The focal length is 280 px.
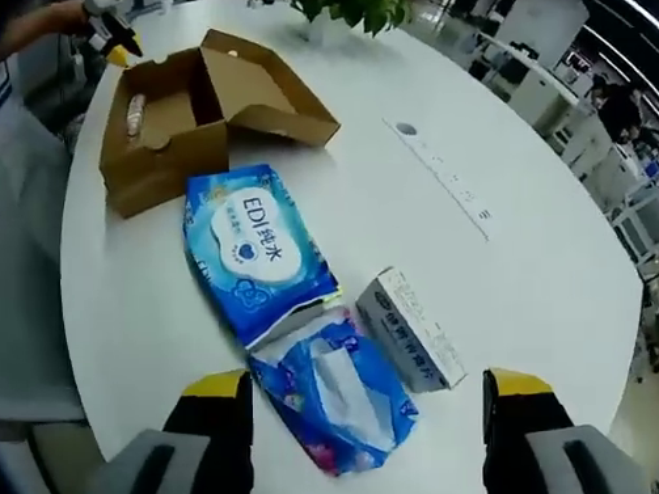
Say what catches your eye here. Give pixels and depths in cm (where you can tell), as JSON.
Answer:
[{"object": "small white printed carton", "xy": [410, 330], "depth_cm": 21.1}, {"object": "crumpled blue-and-white soft pack", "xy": [337, 391], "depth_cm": 17.7}, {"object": "grey chair", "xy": [12, 299]}]

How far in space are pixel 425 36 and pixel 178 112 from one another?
491.4 centimetres

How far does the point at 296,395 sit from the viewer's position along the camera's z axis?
181 mm

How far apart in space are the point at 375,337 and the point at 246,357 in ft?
0.42

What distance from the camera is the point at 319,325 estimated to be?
0.724 feet

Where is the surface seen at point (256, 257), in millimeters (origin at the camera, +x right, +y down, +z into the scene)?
(-67, 9, 244)

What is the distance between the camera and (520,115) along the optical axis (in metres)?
2.20

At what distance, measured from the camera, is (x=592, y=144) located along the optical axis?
4.650 ft

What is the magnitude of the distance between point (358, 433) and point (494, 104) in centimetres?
92.7

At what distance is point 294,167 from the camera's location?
363mm

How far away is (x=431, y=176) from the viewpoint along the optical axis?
40.6 cm

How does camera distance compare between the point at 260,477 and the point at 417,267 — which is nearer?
the point at 260,477

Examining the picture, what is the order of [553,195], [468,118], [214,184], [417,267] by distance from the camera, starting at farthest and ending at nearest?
[468,118] → [553,195] → [417,267] → [214,184]

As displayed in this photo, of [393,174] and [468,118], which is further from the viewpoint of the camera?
[468,118]

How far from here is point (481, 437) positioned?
0.708 ft

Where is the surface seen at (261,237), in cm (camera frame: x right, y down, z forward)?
(-6.4, -0.9, 25.6)

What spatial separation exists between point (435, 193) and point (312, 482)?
1.320ft

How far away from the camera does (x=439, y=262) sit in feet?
1.06
